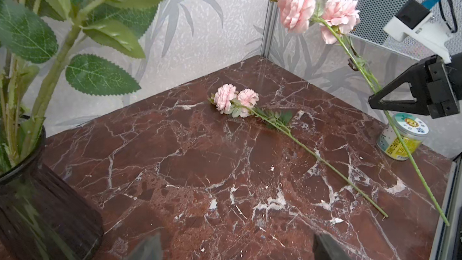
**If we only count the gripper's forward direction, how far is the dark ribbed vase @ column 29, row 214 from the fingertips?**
Roughly 0.109 metres

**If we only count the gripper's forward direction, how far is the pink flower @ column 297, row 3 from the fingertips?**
Roughly 0.293 metres

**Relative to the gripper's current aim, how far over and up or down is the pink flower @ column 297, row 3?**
Right: 0.088 metres, then up: 0.091 metres

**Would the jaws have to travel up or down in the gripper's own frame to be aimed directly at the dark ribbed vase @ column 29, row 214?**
Down

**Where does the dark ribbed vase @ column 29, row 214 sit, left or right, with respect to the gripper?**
Left

